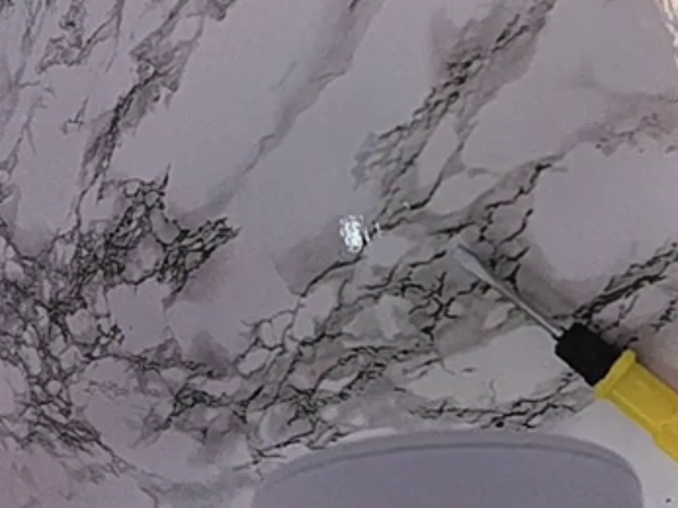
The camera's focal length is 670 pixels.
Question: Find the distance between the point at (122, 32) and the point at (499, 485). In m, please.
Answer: 0.348

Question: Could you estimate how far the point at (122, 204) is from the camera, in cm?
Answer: 36.6

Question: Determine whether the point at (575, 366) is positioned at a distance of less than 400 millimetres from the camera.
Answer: Yes.

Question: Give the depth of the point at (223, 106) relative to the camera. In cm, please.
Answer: 30.7

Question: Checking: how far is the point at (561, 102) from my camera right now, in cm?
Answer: 21.1

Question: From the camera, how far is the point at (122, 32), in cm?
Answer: 35.0

